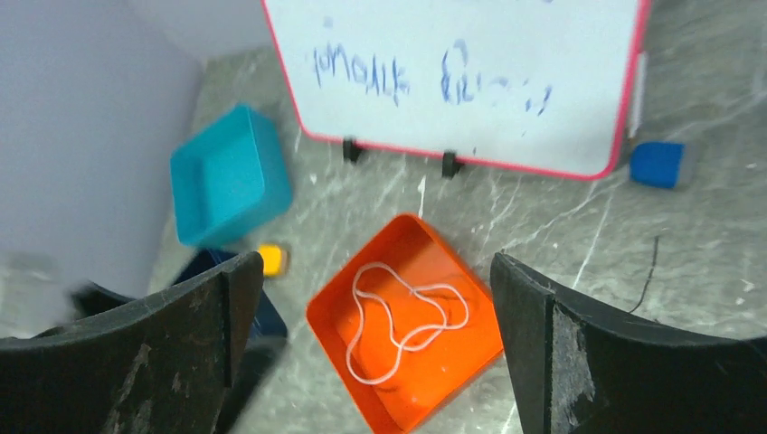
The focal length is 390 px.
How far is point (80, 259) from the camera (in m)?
0.615
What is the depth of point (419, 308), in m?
0.472
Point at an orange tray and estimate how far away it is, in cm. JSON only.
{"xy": [438, 371], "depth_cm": 44.4}
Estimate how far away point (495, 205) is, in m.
0.468
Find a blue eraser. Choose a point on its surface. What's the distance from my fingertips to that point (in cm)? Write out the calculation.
Where the fingertips would meet: at (375, 264), depth: about 14.9 cm
Blue eraser: at (661, 165), depth: about 38.5 cm
Ahead = object depth - fingertip depth = 38.5 - 14.9 = 23.6 cm
Right of the fingertips: about 27.4 cm
Down from the fingertips: about -6.8 cm
Distance = sqrt(ahead^2 + right^2 + down^2) = sqrt(23.6^2 + 27.4^2 + (-6.8)^2) = 36.8 cm
